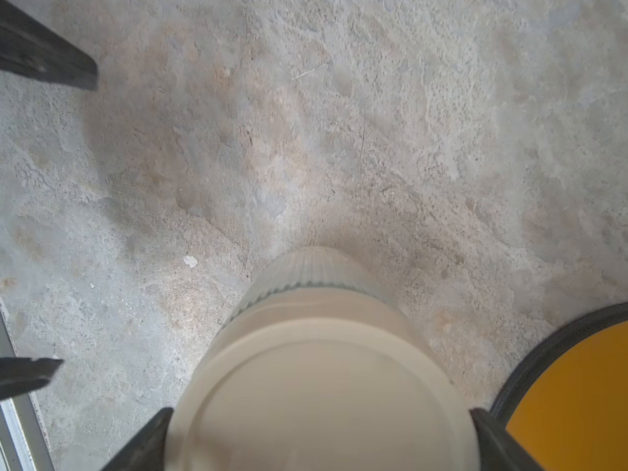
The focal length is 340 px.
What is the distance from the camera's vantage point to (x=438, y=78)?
218mm

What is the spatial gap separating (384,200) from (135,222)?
0.165 metres

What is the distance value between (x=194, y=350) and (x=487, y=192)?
0.221m

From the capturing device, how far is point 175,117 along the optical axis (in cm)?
22.0

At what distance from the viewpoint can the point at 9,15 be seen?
117 mm

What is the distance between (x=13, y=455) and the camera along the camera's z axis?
239 mm

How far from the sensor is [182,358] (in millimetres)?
233

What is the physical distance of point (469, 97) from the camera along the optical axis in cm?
21.9

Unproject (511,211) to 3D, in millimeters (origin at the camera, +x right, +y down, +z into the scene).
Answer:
(134, -15, 226)

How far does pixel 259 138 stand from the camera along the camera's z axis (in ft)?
0.726

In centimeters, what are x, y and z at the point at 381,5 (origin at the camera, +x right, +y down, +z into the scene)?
(4.4, -13.9, 21.4)

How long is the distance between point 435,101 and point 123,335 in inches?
9.98

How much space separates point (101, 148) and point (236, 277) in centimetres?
11.7

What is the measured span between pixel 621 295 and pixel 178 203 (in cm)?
30.8

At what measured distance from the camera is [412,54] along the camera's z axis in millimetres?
217

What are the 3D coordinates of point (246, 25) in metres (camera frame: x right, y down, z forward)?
(-0.043, -0.126, 0.215)

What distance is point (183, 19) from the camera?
0.705ft

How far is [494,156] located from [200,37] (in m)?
0.206
